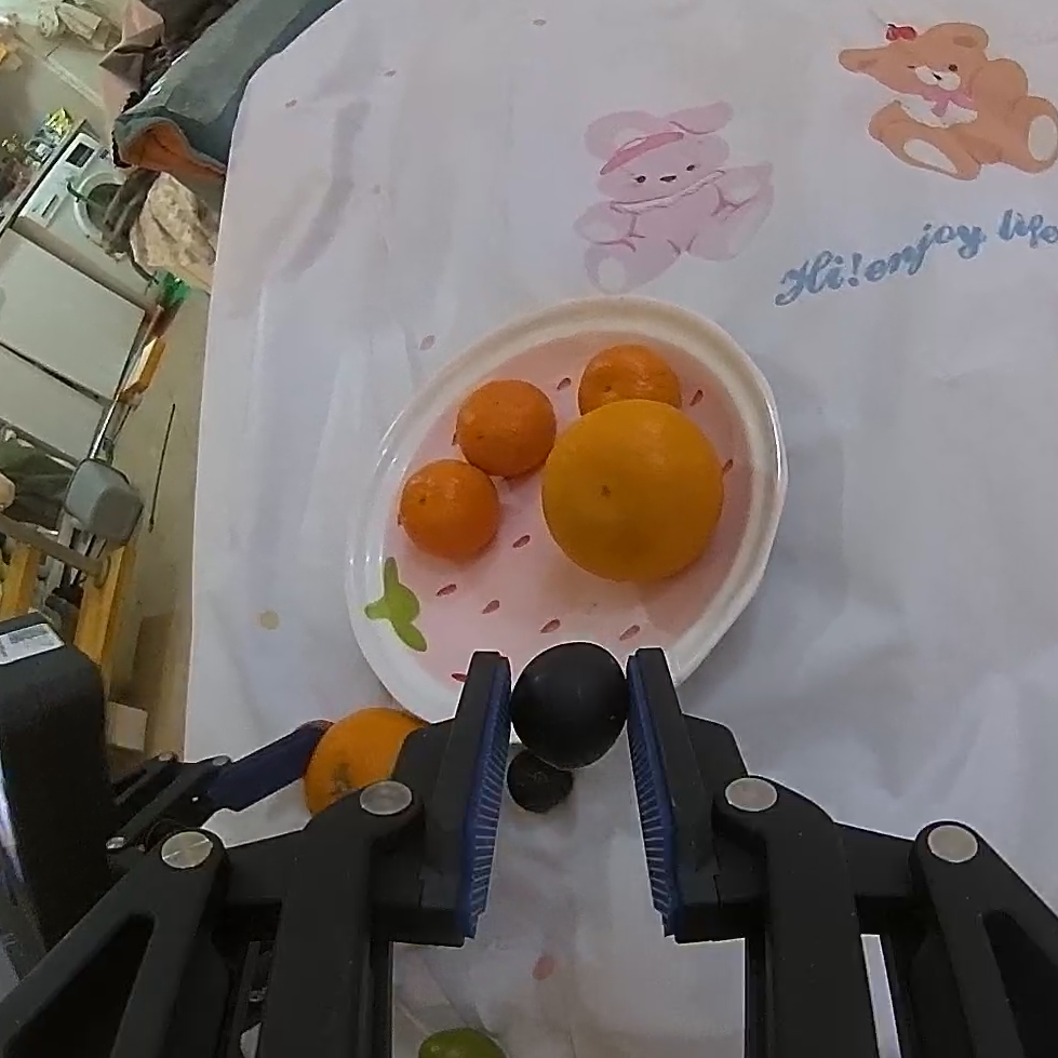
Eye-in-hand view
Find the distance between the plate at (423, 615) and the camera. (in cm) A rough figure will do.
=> Approx. 29 centimetres
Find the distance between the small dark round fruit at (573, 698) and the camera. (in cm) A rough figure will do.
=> Approx. 11 centimetres
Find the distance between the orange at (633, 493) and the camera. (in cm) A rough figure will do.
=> Approx. 22 centimetres
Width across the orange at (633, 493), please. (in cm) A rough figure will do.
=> Approx. 6 centimetres
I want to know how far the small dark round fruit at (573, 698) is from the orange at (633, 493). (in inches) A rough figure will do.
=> Approx. 4 inches
